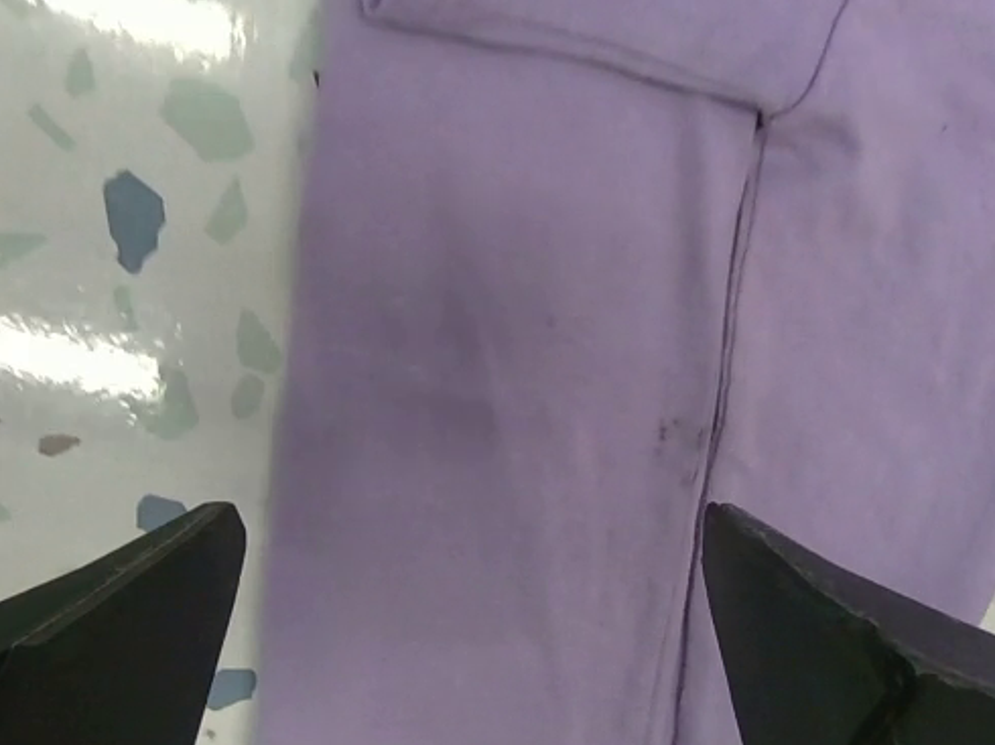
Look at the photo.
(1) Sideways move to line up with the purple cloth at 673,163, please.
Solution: 5.0 centimeters right
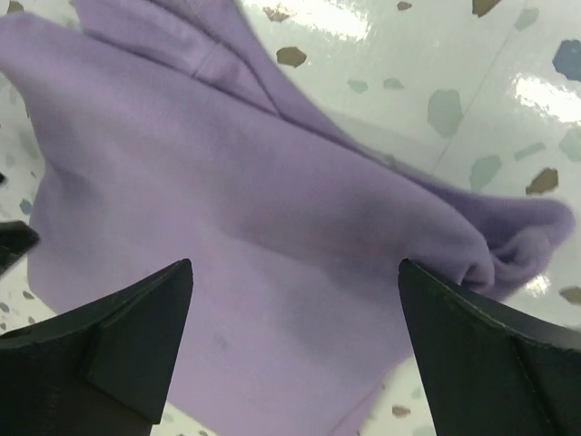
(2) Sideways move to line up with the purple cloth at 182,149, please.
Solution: 4.9 centimeters left
